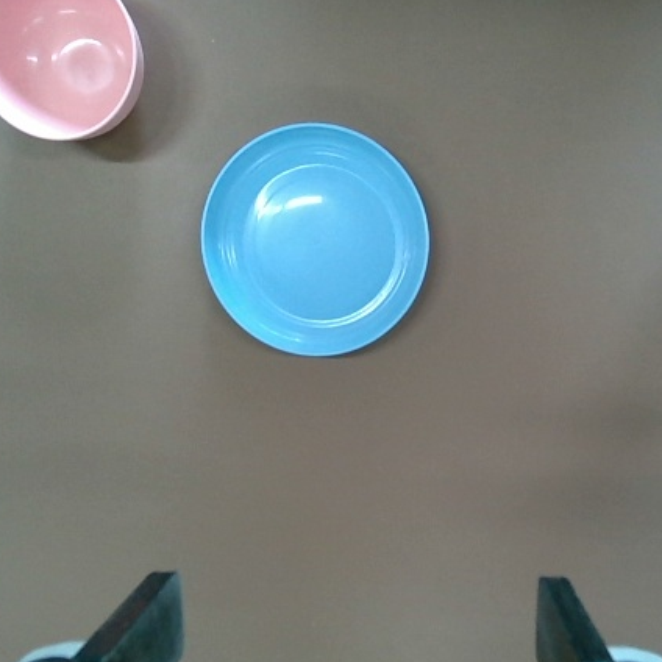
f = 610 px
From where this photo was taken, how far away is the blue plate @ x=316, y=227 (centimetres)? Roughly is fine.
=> 54
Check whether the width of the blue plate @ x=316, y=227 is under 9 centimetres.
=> no
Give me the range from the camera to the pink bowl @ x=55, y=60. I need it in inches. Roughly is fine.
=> 20
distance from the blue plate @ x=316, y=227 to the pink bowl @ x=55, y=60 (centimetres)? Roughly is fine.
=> 26
